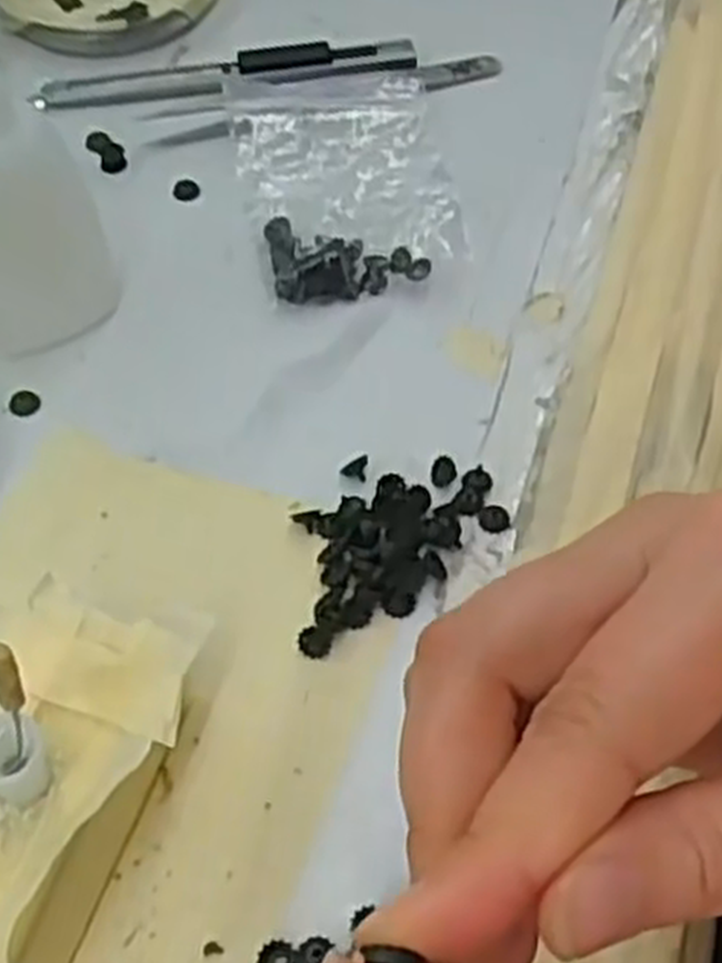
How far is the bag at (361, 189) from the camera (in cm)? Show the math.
Edge pixels: (329, 82), (366, 298)
Physical span ≈ 6.9 cm
Apparent span = √((366 - 329)² + (298 - 82)²) = 219 px
Focal length ≈ 1130 px
Distance from the camera = focal length × physical span / apparent span = 1130 × 6.9 / 219 = 35.6 cm
